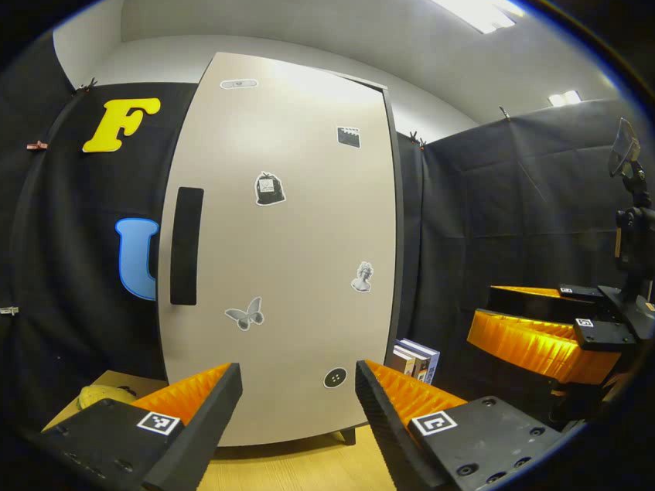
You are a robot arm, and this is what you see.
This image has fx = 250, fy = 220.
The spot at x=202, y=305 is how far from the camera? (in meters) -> Maybe 0.303 m.
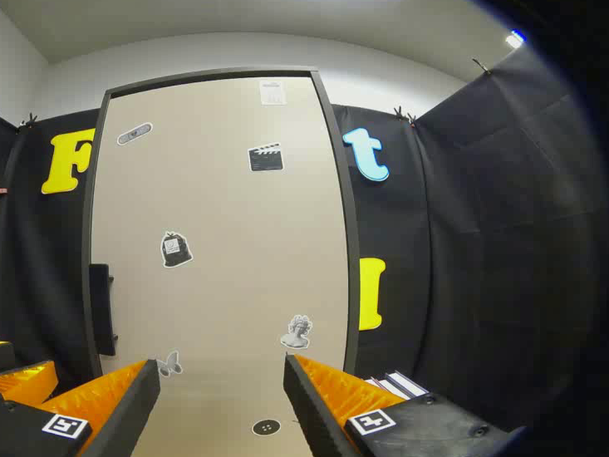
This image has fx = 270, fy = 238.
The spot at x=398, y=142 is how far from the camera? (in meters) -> Maybe 1.144 m.
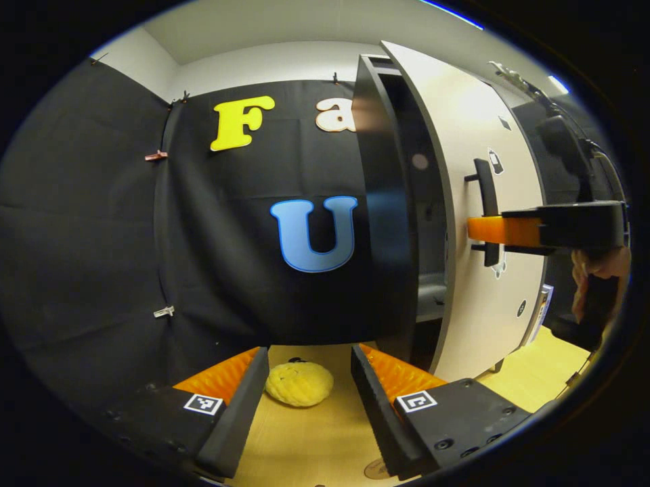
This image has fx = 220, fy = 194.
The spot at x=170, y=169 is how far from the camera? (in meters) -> Maybe 0.691 m.
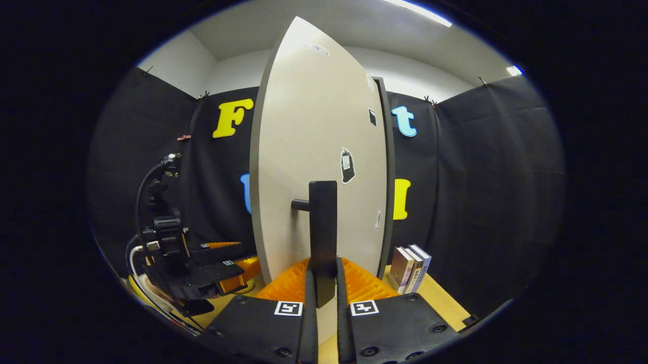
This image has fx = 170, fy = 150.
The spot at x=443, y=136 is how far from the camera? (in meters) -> Maybe 0.919 m.
